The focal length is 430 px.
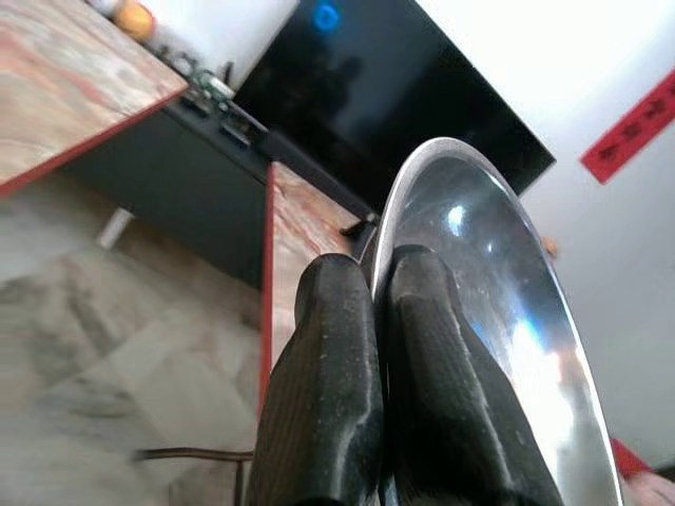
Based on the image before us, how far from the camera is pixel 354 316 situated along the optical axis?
0.070 meters

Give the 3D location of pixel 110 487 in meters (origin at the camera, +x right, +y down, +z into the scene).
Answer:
(-0.487, 0.492, 0.891)

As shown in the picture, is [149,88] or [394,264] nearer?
[394,264]

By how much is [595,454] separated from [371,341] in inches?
7.75

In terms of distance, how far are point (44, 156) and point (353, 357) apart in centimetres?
43.8

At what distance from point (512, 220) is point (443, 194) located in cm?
5.1

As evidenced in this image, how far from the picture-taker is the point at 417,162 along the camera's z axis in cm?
13.0

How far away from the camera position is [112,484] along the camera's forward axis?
0.898 meters

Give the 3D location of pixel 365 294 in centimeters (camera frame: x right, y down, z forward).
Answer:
(0.4, 0.8, 8.1)

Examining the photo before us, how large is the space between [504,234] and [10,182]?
368mm

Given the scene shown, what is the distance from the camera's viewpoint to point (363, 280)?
88 millimetres

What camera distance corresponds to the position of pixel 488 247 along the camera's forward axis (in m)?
0.214

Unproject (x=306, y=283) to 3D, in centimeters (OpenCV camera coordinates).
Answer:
(-0.7, 0.6, 8.9)

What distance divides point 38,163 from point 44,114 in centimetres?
10.6

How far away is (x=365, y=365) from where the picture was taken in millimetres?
62

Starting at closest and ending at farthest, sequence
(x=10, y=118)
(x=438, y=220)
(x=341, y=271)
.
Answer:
(x=341, y=271) → (x=438, y=220) → (x=10, y=118)

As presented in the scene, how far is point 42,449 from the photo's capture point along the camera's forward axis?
2.831 feet

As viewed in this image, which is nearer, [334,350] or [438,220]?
[334,350]

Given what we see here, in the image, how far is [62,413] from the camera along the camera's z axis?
93.4 centimetres

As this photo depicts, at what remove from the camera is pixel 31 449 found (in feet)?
2.789

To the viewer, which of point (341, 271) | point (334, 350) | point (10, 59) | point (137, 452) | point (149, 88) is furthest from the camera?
point (137, 452)

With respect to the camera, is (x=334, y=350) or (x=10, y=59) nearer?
(x=334, y=350)
